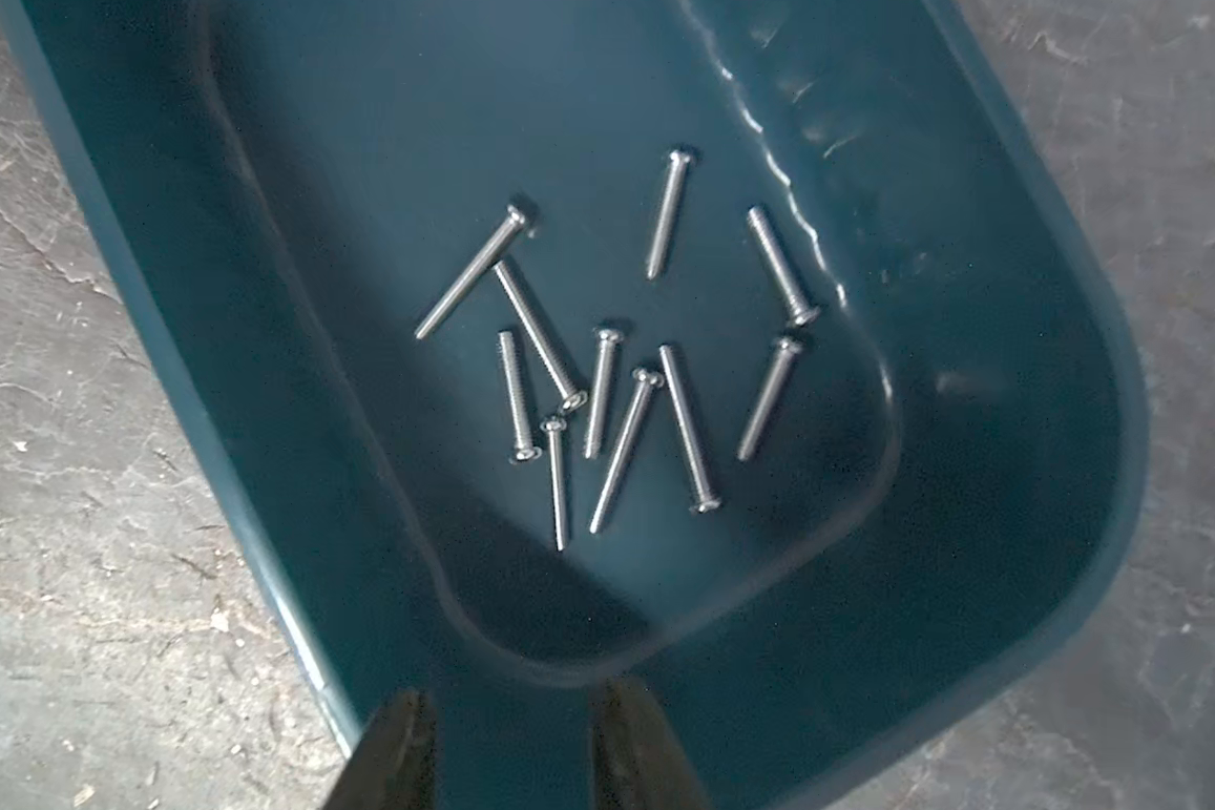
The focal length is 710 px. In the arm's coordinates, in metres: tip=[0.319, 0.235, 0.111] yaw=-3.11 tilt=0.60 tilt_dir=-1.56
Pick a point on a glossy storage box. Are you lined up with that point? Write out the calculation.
Glossy storage box: pixel (309, 80)
Spot straight below the gripper: (512, 593)
Offset right in the image ≈ -0.061 m
Offset up in the image ≈ 0.134 m
Image right, in the arm's axes = (cos(yaw), sin(yaw)) = (cos(-3.11), sin(-3.11)) = (-1.000, -0.032)
Image up, in the arm's axes = (-sin(yaw), cos(yaw)) = (0.032, -1.000)
Move = offset right · image right + offset up · image up = -0.061 · (-1.000, -0.032) + 0.134 · (0.032, -1.000) = (0.065, -0.132) m
Target = tip + move = (0.319, 0.235) + (0.065, -0.132) = (0.384, 0.103) m
Length of the move = √(0.065² + (-0.132)²) = 0.147 m
Lined up (within 0.02 m)? 0.147 ≥ 0.02, so no
